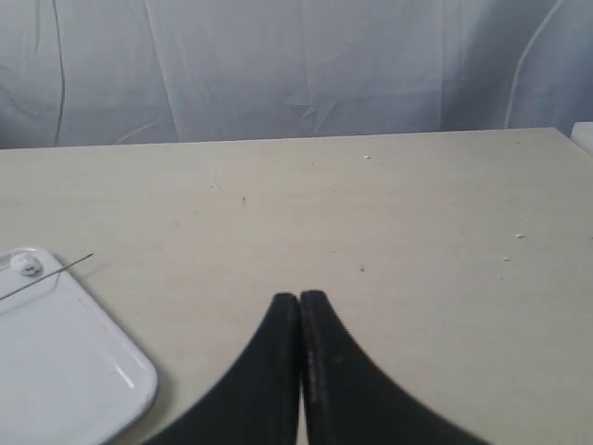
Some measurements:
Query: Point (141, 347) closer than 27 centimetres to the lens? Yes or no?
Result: No.
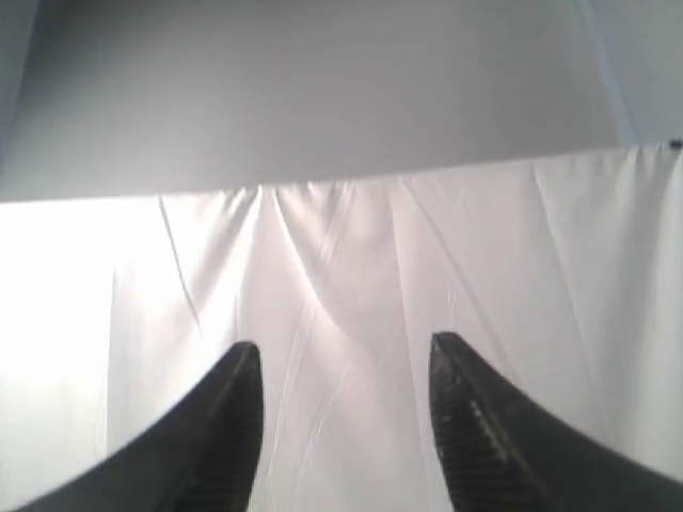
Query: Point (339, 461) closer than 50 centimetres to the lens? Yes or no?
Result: No.
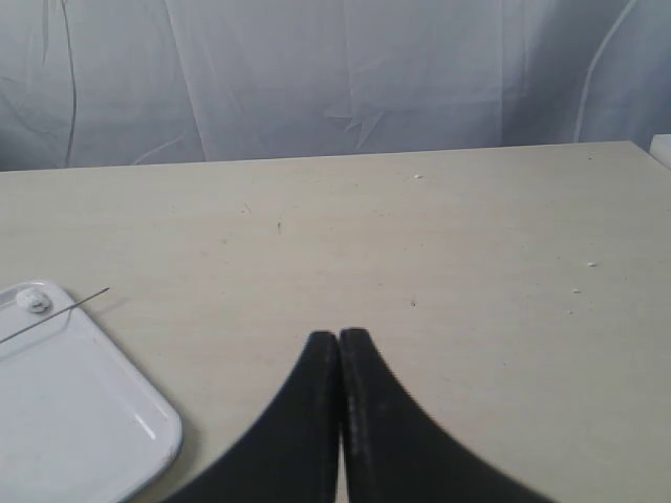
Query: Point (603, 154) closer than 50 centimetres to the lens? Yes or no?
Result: No.
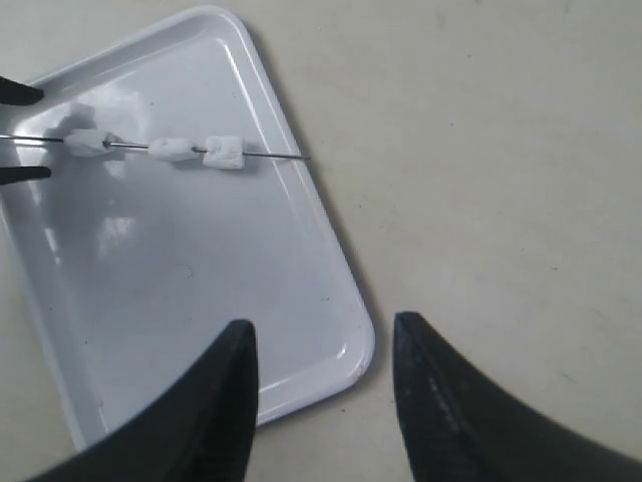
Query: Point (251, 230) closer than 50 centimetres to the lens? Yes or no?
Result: Yes.
